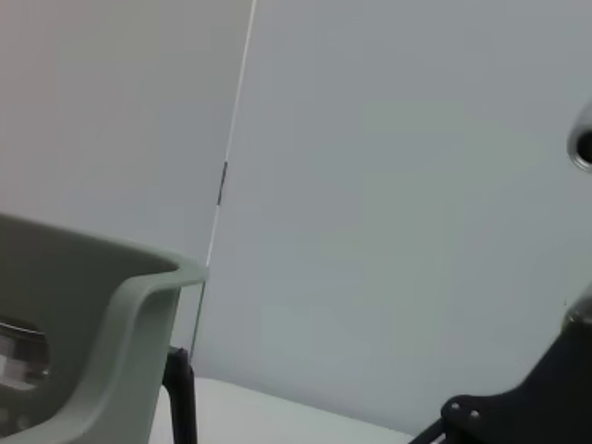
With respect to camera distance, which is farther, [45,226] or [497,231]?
[497,231]

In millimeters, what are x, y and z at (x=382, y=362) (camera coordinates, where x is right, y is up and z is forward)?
(80, -130, 889)

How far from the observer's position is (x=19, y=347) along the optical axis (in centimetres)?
53.6

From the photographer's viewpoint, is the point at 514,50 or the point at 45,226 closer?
the point at 45,226

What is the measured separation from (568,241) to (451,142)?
0.447 ft

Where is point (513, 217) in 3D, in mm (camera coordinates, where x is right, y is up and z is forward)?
(191, 4, 847)

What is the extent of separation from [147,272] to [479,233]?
559 mm

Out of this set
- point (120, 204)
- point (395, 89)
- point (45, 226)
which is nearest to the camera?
point (45, 226)

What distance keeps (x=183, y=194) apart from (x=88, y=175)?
163 millimetres

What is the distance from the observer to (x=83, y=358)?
13.99 inches

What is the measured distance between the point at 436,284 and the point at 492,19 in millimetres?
237

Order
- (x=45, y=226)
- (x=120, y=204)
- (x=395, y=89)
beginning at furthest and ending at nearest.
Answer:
(x=395, y=89) → (x=120, y=204) → (x=45, y=226)

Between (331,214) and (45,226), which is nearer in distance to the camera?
(45,226)

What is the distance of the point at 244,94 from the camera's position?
935mm

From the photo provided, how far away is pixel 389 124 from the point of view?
88.7cm

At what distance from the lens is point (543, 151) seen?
2.750ft

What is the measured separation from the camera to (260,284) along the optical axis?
93.1cm

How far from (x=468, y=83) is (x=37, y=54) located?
1.260ft

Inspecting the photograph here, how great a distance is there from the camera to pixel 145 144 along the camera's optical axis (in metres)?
0.795

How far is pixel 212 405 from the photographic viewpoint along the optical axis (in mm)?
844

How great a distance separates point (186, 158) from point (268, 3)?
17.3 centimetres

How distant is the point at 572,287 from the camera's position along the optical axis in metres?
0.828

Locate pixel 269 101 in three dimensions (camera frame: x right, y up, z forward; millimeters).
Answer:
(-24, 114, 927)
